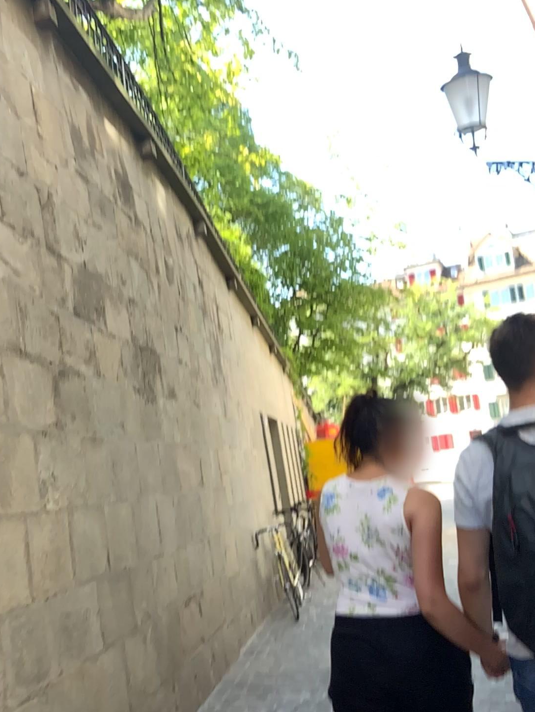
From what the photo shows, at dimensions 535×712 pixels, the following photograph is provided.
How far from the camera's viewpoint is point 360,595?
7.41 feet

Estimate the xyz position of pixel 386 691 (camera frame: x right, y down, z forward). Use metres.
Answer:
(0.32, 0.91, 2.15)

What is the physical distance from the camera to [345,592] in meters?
2.29

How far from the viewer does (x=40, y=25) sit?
463 cm

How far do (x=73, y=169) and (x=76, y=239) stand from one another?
0.49 metres

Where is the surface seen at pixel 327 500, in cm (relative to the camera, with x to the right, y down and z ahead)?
(18, 43, 235)

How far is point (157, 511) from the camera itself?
4919 mm

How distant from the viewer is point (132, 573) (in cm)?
433

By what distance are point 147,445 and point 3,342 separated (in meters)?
1.83

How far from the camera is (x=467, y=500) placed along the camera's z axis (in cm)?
202

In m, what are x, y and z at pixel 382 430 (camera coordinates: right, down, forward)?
(0.34, 0.22, 2.32)

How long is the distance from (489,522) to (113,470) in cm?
271

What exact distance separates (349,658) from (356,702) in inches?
4.6

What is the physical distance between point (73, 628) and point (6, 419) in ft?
3.33

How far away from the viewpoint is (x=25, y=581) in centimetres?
312

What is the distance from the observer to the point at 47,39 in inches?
185

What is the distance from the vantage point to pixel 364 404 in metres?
2.37

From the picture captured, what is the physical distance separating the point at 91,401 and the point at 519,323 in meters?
2.64
